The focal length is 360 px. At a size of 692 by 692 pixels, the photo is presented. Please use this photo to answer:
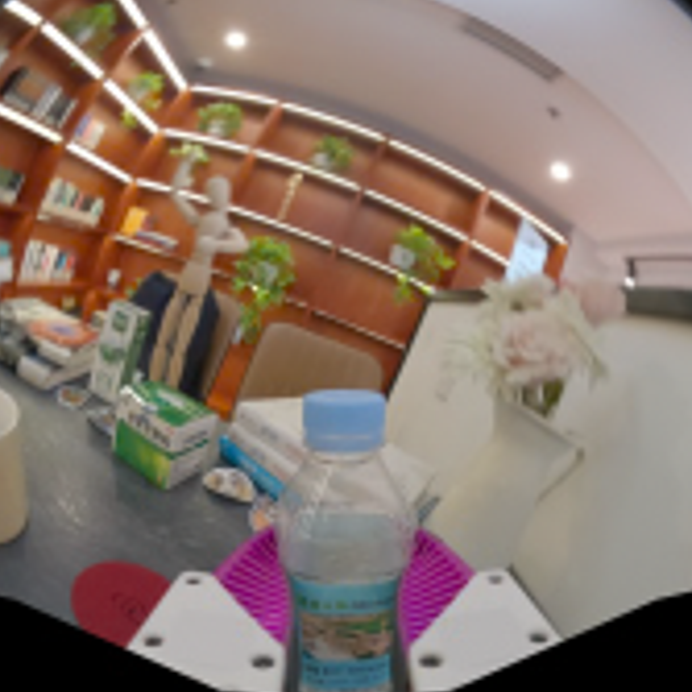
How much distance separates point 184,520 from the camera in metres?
0.29

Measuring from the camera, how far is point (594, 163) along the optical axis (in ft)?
4.79

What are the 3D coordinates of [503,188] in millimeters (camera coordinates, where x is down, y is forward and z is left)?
(-1125, 2199, -1102)

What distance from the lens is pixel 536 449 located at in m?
0.31

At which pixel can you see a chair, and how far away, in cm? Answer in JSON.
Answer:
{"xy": [312, 362], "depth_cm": 105.2}

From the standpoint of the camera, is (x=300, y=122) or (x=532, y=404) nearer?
(x=532, y=404)

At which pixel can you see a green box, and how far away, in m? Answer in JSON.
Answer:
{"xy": [163, 433], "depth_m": 0.308}

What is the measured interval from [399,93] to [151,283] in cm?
177.7

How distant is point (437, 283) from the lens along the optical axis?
2325 millimetres

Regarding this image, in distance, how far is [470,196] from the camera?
7.706 ft

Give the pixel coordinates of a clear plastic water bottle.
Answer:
[350, 557]

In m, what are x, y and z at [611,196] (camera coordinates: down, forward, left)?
(-0.970, 1.626, -1.644)

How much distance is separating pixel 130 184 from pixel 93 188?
0.28m

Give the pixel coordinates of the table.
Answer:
(39, 578)

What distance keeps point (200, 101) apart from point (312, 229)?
142.1cm

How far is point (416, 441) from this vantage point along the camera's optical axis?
1031mm

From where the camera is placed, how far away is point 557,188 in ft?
6.31

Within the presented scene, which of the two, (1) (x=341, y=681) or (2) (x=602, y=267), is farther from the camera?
(2) (x=602, y=267)

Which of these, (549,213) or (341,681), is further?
(549,213)

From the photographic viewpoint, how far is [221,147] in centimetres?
207.9

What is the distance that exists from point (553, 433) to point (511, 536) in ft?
0.39
